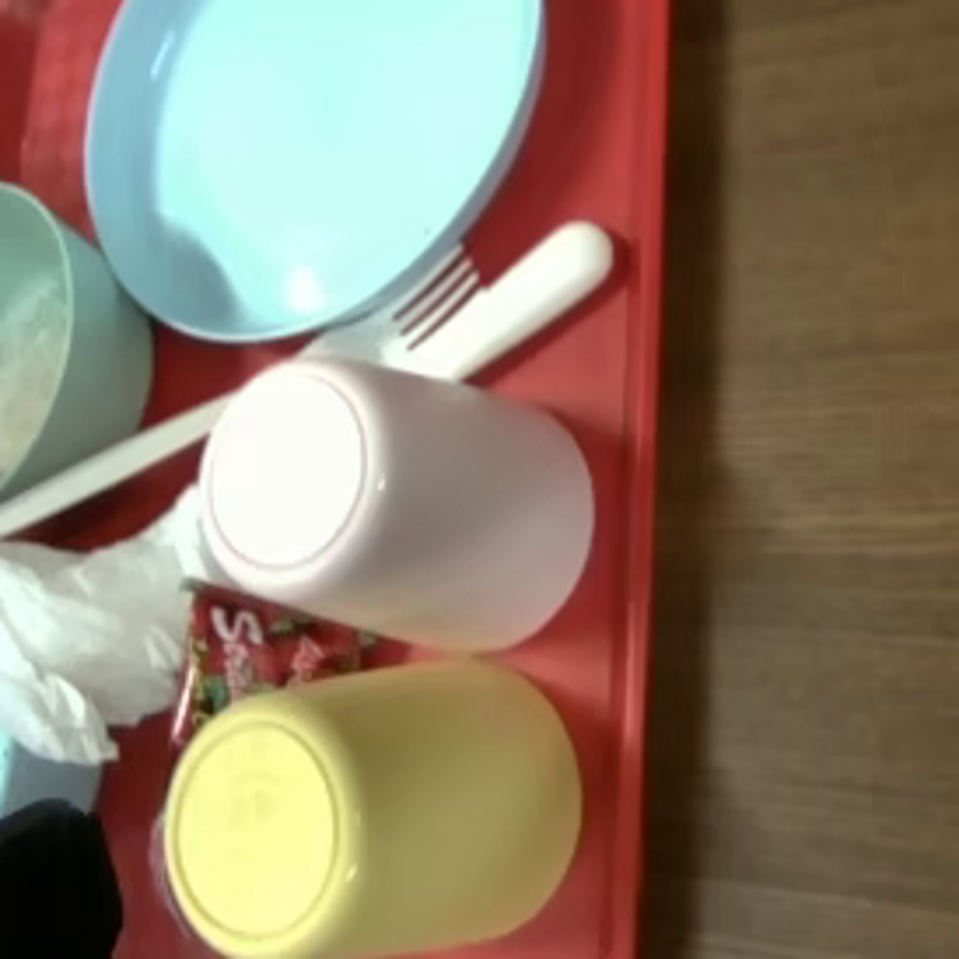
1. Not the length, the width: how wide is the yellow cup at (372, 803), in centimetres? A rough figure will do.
About 6 cm, judging by the image.
